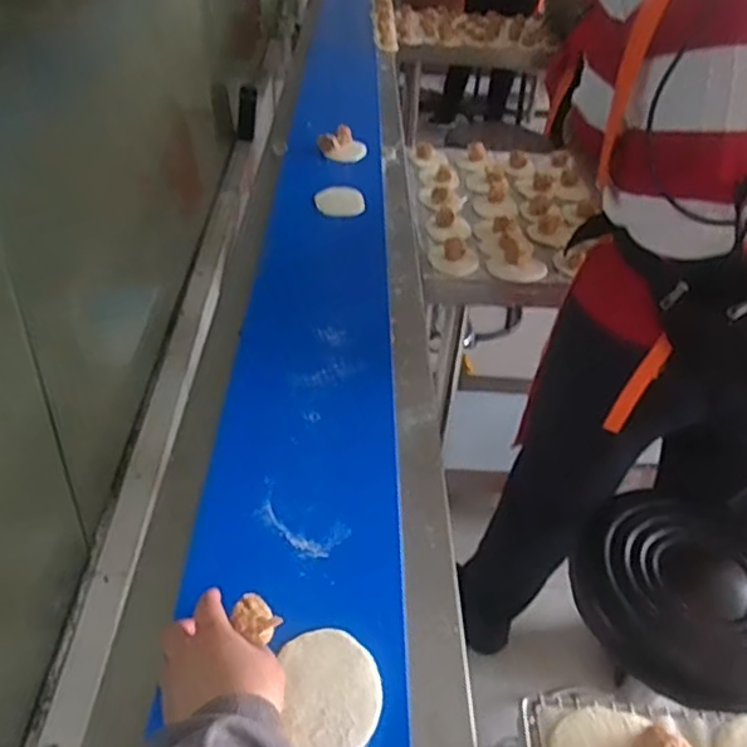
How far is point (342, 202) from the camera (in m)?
1.284
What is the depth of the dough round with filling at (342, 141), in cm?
147.3
